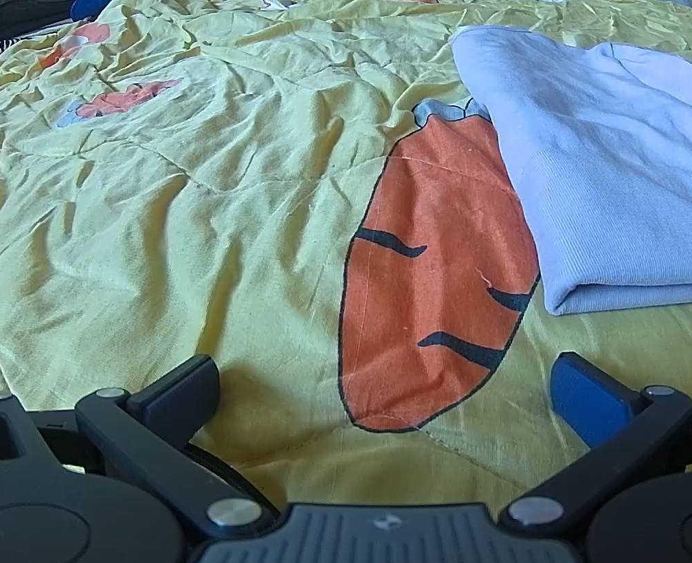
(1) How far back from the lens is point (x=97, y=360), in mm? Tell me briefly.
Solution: The camera is separated from point (x=97, y=360) by 155 millimetres.
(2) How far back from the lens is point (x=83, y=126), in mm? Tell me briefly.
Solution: The camera is separated from point (x=83, y=126) by 295 millimetres.
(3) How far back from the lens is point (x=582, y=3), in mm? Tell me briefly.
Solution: The camera is separated from point (x=582, y=3) by 541 millimetres.
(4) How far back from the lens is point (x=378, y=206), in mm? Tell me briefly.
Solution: The camera is separated from point (x=378, y=206) by 215 millimetres.
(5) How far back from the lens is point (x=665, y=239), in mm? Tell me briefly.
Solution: The camera is separated from point (x=665, y=239) by 155 millimetres.
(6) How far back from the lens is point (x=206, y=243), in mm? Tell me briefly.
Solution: The camera is separated from point (x=206, y=243) by 198 millimetres.
